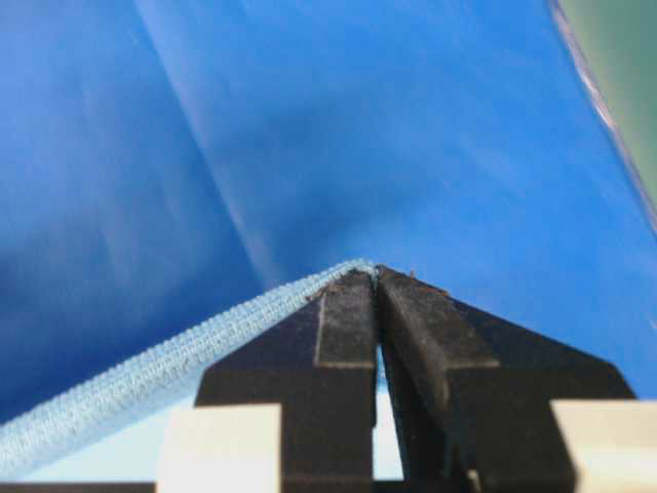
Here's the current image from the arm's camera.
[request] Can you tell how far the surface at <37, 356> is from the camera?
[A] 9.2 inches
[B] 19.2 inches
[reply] A
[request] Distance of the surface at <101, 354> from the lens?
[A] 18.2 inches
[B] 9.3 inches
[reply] B
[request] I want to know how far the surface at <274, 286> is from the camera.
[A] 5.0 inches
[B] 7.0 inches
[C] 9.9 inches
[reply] C
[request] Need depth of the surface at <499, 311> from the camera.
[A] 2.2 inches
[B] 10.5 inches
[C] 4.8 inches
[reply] B
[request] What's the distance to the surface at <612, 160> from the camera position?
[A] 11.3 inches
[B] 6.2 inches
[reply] A
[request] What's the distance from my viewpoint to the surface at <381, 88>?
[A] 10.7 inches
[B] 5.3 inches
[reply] A
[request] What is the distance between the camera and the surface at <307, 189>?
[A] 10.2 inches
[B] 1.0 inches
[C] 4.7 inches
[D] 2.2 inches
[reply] A
